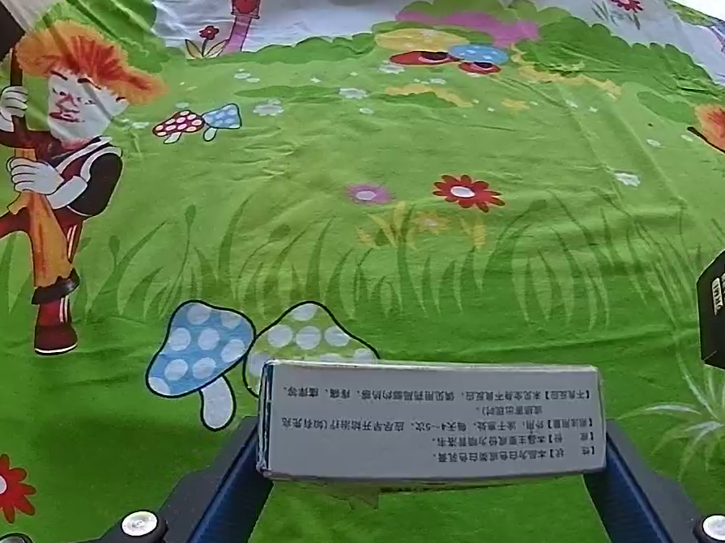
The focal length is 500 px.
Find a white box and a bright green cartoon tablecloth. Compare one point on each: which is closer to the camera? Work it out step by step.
White box: pixel (432, 419), depth ≈ 9.4 cm
Bright green cartoon tablecloth: pixel (518, 257), depth ≈ 26.9 cm
Depths: 9.4 < 26.9
Closer: white box
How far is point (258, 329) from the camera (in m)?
0.218
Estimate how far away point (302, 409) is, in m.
0.091
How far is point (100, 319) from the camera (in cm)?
20.5
